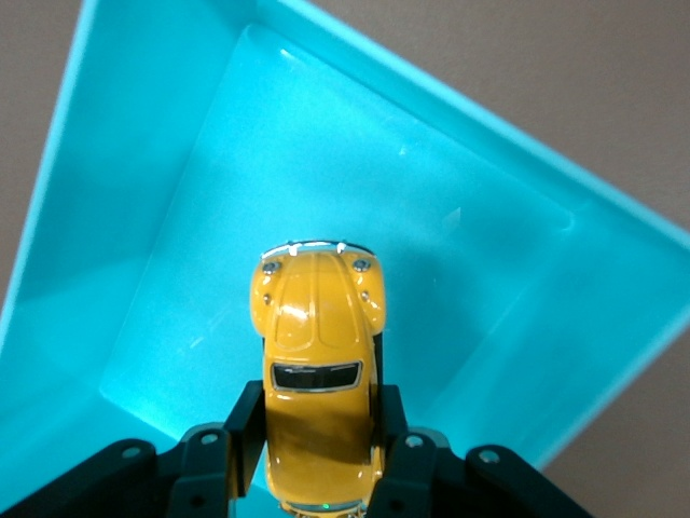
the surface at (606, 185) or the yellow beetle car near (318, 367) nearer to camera the yellow beetle car near (318, 367)
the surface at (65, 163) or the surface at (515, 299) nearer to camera the surface at (65, 163)
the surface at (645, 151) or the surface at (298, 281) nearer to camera the surface at (298, 281)
